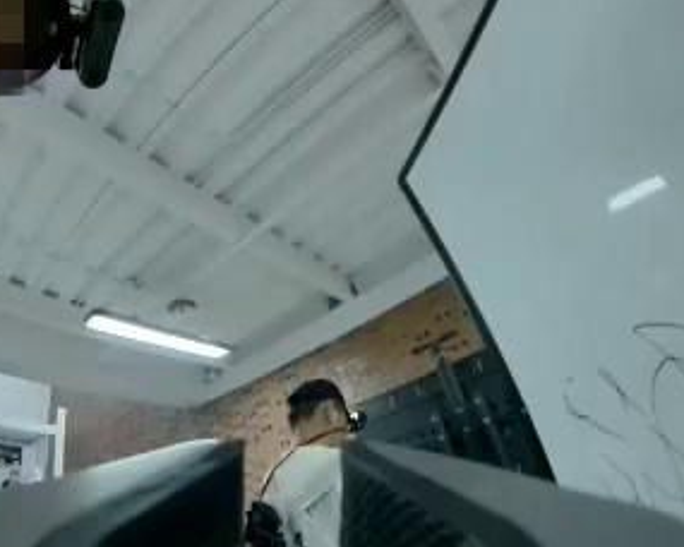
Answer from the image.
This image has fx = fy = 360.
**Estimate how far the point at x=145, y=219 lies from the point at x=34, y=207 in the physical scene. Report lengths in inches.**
28.2 inches

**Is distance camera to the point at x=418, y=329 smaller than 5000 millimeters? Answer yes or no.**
yes

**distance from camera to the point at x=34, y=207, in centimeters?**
171.7 centimeters

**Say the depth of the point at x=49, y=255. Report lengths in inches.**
80.6 inches

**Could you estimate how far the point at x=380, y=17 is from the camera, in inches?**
60.3 inches

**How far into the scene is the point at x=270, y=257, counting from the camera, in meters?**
2.497 meters

